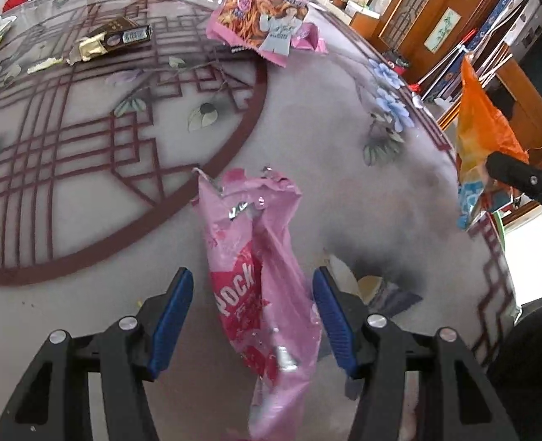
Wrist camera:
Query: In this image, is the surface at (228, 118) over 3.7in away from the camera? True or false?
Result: true
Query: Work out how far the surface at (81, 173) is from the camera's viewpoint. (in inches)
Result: The camera is 5.2in from the surface at (81, 173).
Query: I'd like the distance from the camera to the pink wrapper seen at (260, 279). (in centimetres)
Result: The depth is 10.7cm.
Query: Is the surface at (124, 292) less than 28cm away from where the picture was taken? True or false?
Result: true
